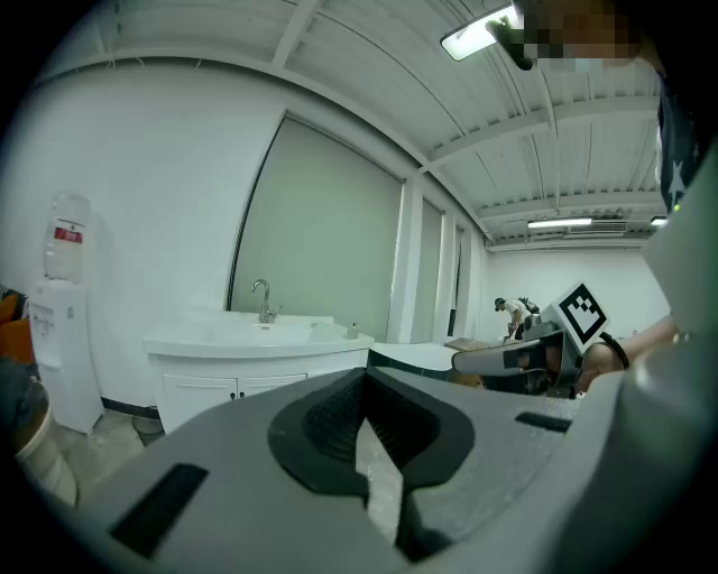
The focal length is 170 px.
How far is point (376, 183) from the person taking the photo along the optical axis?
177.8 centimetres

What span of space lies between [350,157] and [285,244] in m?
1.205

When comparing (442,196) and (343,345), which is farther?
(442,196)

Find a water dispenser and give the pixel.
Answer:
[63,326]

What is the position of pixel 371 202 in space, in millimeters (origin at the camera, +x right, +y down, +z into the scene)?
(122, -927, 1747)

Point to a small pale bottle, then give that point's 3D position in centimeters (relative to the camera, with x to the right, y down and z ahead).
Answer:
[350,331], at (-5.9, 26.0, 95.7)

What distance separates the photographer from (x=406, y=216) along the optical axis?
195.7cm

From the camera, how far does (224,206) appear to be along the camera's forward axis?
2.734ft

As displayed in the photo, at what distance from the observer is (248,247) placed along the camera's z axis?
107.7 centimetres

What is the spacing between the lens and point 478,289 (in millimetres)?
3267

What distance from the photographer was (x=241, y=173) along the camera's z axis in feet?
2.836

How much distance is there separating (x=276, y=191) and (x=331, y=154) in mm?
724

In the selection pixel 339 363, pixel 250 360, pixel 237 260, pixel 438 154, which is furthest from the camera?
pixel 438 154

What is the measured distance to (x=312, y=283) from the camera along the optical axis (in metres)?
1.387

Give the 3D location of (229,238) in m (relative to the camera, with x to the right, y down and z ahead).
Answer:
(-0.810, -0.298, 0.871)

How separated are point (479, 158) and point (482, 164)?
0.429 feet

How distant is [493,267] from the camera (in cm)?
362.1

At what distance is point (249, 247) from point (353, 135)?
4.980ft

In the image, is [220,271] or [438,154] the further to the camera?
[438,154]
